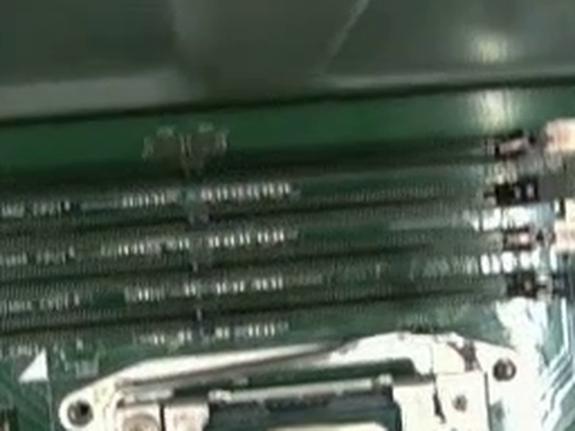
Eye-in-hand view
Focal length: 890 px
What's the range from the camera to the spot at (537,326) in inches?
About 7.9 inches from the camera.
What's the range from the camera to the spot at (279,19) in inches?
About 5.4 inches from the camera.
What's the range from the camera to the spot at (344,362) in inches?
About 7.6 inches from the camera.
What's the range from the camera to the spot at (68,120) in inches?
About 7.6 inches from the camera.
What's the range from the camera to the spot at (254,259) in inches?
About 7.6 inches from the camera.
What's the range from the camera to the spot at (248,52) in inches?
About 6.2 inches from the camera.
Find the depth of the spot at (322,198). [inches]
About 7.7 inches.
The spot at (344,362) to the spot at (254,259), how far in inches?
Roughly 1.2 inches.
